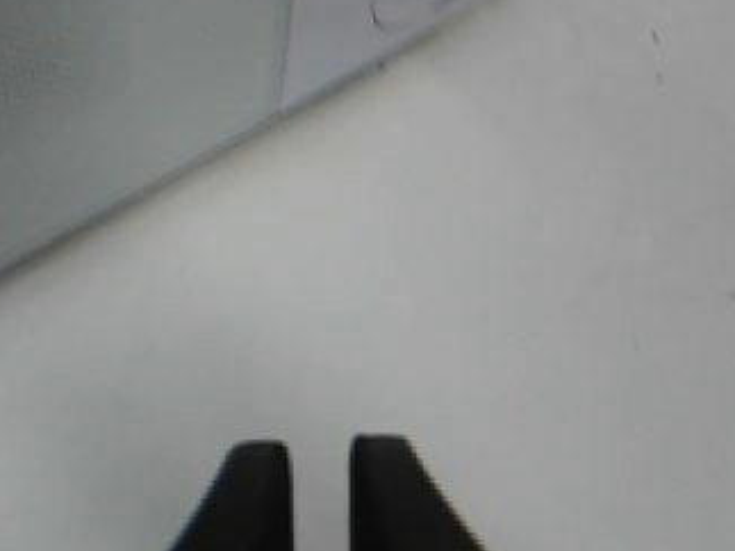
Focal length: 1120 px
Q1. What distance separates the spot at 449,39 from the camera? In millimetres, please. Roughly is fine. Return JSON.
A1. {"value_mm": 362}

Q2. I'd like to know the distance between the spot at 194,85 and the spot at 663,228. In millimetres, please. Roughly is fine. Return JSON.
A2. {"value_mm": 149}

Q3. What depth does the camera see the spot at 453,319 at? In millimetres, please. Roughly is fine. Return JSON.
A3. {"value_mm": 312}

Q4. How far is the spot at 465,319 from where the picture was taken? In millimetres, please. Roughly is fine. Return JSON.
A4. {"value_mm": 313}

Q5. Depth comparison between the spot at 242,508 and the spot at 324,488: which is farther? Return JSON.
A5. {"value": "spot at 324,488"}

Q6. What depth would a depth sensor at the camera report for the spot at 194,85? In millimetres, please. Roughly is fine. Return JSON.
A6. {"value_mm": 267}

